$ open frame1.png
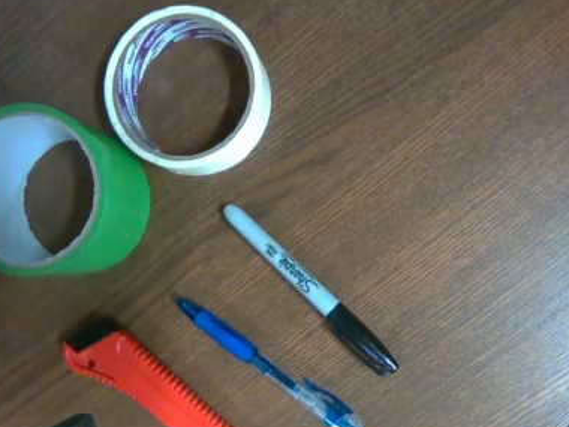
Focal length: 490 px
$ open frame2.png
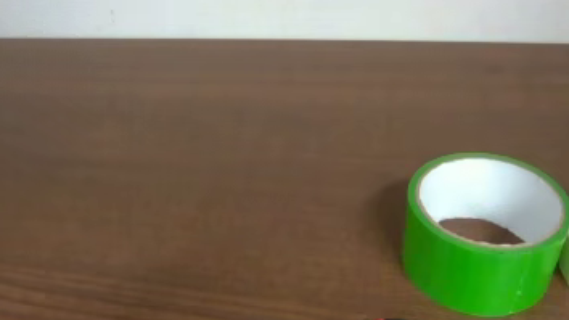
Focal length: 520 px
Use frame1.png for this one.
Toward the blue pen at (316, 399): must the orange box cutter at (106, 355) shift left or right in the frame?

Right.

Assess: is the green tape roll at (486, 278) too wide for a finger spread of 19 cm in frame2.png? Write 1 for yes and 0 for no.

0

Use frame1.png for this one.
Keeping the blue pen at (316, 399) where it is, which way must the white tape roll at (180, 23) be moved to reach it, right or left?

Right.

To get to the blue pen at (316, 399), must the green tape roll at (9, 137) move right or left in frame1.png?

Right.

